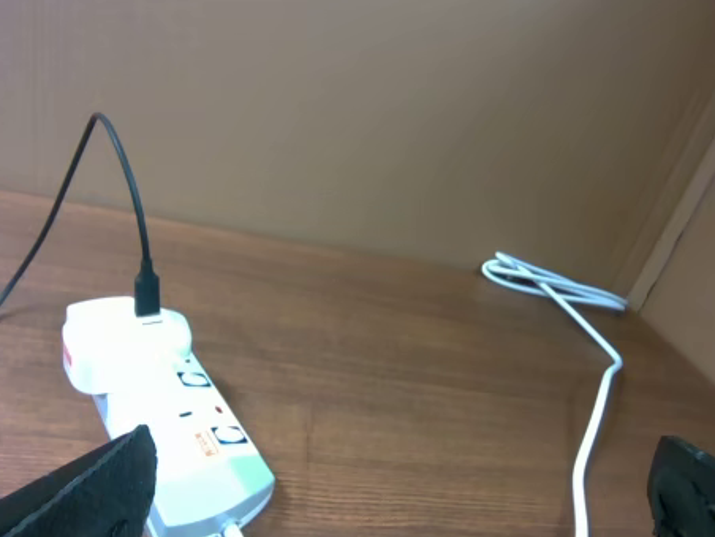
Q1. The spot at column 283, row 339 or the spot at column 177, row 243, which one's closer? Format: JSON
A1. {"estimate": "spot at column 283, row 339"}

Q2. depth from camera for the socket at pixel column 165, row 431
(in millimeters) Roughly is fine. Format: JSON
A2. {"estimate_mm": 301}

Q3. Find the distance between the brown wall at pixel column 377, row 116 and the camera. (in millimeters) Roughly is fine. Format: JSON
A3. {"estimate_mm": 596}

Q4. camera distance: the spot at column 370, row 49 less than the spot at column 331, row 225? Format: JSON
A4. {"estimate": true}

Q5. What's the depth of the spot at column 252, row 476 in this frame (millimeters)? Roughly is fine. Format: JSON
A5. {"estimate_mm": 290}

